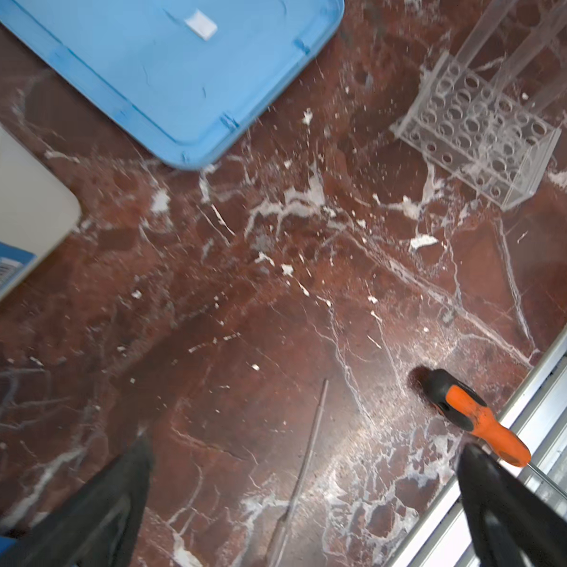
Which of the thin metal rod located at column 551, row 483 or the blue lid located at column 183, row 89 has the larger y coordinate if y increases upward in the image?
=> The blue lid.
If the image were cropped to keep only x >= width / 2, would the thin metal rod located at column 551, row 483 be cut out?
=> No.
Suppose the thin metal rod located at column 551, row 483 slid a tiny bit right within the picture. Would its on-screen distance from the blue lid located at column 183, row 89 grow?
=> Yes.
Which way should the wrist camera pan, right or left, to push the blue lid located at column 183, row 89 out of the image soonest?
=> Right.
